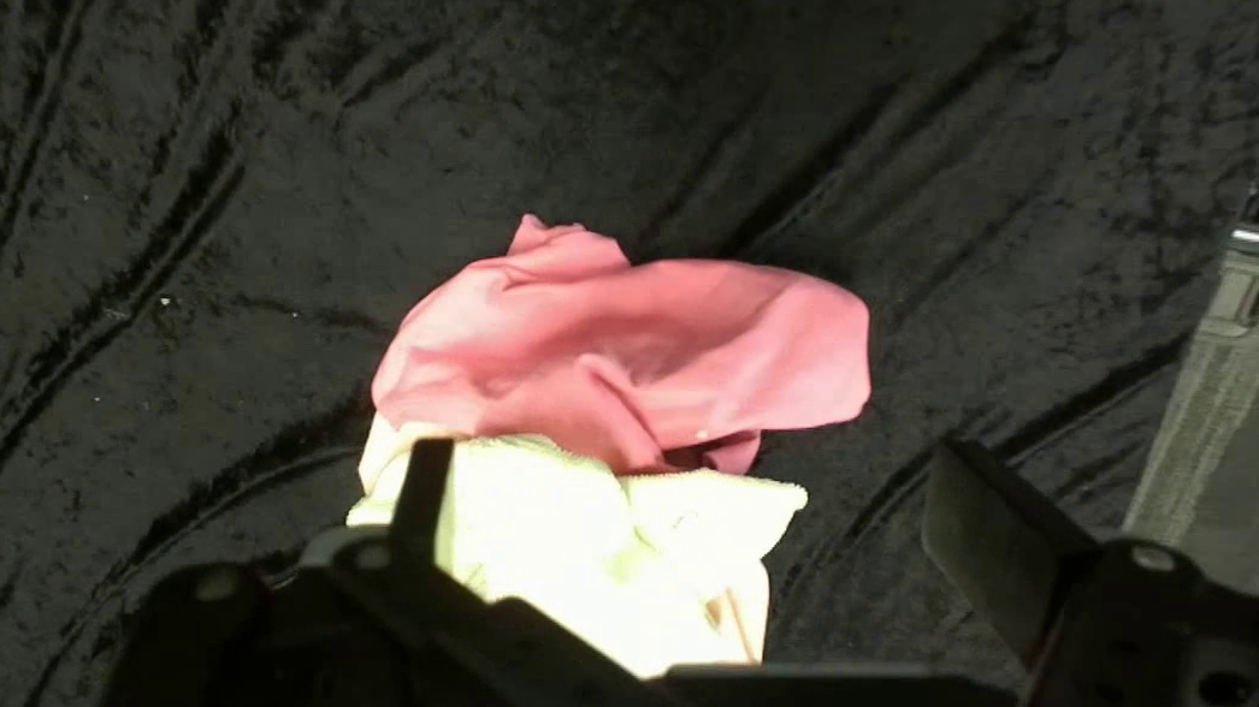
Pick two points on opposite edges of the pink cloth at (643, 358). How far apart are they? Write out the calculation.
True size ~ 24.4 cm
Endpoints: (413, 310), (862, 405)
Size in the image = sqrt((862 - 413)**2 + (405 - 310)**2) = 459 px
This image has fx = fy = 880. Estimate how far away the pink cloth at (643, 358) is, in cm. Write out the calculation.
Depth = focal length * true size / size in the image = 880 * 24.4 / 459 = 46.8 cm
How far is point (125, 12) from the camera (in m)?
0.468
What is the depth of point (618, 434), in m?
0.419
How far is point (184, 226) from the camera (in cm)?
51.0
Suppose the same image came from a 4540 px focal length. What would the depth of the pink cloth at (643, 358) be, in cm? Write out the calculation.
Depth = focal length * true size / size in the image = 4540 * 24.4 / 459 = 241.3 cm
